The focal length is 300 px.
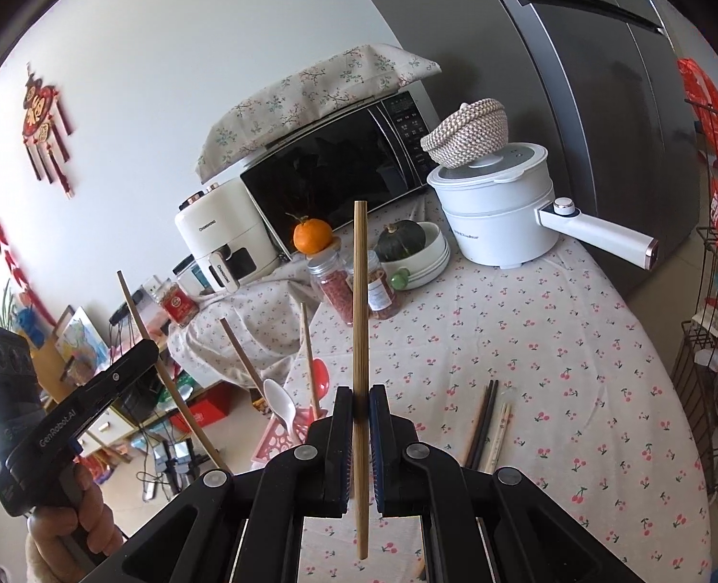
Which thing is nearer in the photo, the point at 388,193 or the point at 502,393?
the point at 502,393

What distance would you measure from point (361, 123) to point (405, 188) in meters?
0.191

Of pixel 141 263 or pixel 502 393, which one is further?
pixel 141 263

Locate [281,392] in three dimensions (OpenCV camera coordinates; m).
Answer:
(-0.085, 0.107, 0.298)

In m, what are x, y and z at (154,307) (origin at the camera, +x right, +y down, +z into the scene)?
(-0.809, 0.045, 0.966)

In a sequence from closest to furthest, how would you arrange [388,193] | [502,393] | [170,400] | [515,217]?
[502,393] → [515,217] → [388,193] → [170,400]

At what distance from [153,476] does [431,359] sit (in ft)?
4.411

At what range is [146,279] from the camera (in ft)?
3.159

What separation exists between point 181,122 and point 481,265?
103.3 cm

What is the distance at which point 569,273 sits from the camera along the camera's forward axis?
396mm

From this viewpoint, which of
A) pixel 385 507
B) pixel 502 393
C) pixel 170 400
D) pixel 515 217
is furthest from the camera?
pixel 170 400

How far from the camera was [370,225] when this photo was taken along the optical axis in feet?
2.462

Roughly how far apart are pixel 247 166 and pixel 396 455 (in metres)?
0.692

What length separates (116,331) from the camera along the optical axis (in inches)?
35.27

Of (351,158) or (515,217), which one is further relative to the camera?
(351,158)

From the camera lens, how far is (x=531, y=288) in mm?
420

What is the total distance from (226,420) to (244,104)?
1077mm

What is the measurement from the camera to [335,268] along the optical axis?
0.503m

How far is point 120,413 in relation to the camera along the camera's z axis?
0.867m

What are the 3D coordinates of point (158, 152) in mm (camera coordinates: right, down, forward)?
(-709, -516, 790)

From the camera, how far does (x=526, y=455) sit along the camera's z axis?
23.1cm

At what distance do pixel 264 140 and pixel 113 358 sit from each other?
1.007m

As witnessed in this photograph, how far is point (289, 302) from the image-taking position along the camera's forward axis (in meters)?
0.754
